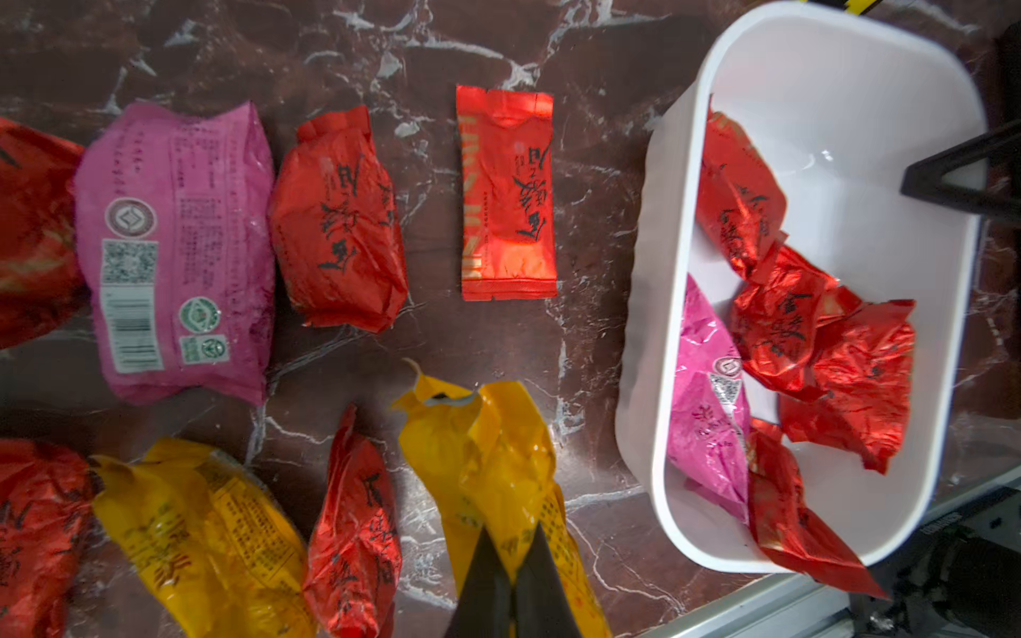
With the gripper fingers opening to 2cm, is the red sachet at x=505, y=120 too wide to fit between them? Yes.
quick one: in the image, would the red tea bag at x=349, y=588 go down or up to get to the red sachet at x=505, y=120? up
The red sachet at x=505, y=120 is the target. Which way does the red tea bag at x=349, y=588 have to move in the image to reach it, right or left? right
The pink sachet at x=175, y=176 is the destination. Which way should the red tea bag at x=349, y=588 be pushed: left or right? left
